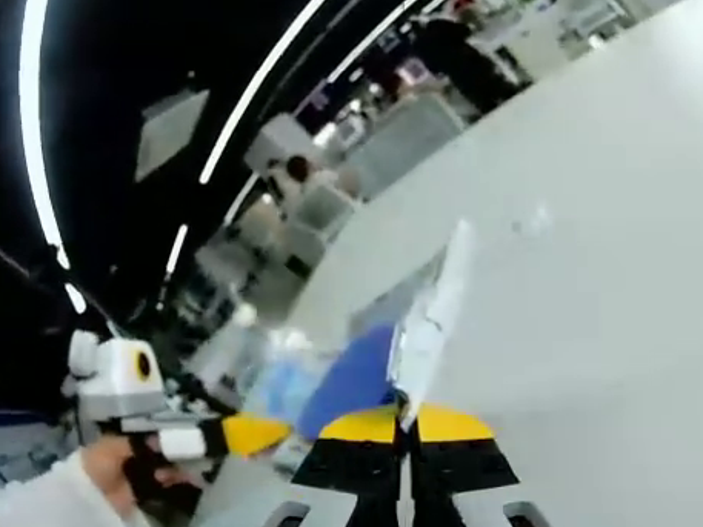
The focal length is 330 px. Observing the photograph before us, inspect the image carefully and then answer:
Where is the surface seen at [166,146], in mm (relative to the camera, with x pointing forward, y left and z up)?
(2997, 2051, 1232)

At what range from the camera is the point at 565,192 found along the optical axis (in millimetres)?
319

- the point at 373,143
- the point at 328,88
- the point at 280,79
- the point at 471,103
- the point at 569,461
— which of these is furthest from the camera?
the point at 280,79

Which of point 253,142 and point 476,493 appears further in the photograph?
point 253,142

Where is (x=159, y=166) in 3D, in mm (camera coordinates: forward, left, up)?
(3192, 2254, 1078)

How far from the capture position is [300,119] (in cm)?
344.6

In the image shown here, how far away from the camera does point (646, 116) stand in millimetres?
254

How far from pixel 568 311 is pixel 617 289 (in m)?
0.046

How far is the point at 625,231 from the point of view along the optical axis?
0.697 ft

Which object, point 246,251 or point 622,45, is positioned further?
point 246,251

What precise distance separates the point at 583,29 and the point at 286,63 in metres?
4.095

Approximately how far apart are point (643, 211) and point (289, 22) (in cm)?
417.3

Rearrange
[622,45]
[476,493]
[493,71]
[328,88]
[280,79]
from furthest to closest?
1. [280,79]
2. [328,88]
3. [493,71]
4. [622,45]
5. [476,493]

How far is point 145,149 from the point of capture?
268.5cm

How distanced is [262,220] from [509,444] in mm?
4666

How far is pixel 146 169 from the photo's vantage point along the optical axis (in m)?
2.974

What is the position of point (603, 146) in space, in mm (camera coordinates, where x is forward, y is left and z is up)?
(301, -310, 149)

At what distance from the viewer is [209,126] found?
3.789m

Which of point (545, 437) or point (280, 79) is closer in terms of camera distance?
point (545, 437)

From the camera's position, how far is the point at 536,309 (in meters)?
0.254

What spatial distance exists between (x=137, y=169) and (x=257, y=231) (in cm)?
211.2

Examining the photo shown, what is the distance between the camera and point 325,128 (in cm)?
348.5

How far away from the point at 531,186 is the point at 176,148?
3808 millimetres
